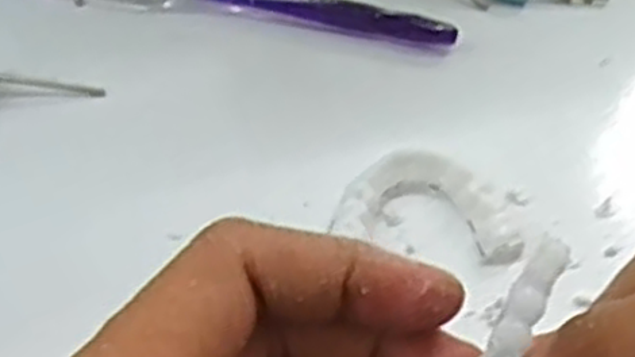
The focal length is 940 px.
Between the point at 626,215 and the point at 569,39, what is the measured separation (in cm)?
8.5

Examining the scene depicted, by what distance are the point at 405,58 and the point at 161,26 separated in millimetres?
93

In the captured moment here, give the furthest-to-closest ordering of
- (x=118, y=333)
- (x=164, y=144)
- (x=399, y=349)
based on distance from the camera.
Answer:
(x=164, y=144)
(x=399, y=349)
(x=118, y=333)

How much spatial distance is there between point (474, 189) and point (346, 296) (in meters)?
0.12

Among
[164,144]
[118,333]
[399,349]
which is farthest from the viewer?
[164,144]

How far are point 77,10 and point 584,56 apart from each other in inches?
7.60

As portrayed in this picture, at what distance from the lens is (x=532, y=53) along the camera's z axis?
360 millimetres

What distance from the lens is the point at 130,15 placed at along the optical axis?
1.157 feet

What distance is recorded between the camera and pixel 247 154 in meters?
0.35

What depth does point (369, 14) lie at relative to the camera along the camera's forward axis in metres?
0.35

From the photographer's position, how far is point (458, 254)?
300mm

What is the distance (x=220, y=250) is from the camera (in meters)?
0.18

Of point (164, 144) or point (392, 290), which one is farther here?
point (164, 144)

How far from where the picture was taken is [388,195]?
12.09 inches

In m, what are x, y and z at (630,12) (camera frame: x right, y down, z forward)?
(0.124, -0.066, 0.379)

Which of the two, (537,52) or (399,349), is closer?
(399,349)

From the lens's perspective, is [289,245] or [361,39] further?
[361,39]

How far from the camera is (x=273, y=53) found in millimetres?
352

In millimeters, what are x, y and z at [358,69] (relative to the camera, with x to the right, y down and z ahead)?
(15, -41, 353)

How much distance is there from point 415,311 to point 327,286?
1.9 cm

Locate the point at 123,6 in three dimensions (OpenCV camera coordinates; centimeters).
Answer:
(-7.3, -6.5, 35.4)

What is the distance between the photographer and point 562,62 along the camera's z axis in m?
0.36

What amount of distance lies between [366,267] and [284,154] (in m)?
0.17
